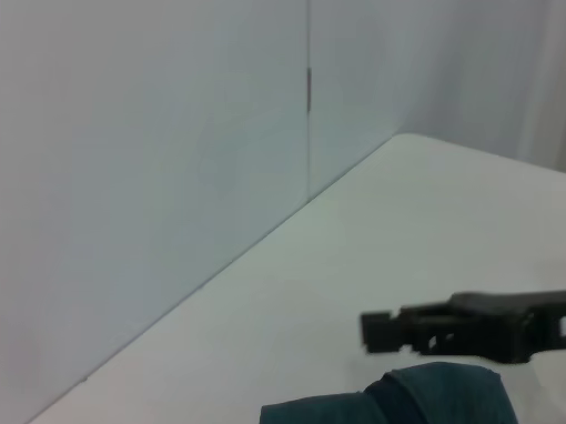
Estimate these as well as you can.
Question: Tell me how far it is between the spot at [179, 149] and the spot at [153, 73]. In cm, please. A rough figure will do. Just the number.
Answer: 7

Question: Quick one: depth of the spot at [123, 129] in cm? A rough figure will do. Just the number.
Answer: 45

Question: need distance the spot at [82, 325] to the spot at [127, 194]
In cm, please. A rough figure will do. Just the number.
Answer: 10

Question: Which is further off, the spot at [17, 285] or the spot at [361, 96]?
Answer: spot at [361, 96]

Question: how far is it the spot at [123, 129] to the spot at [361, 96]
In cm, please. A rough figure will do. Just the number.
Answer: 33

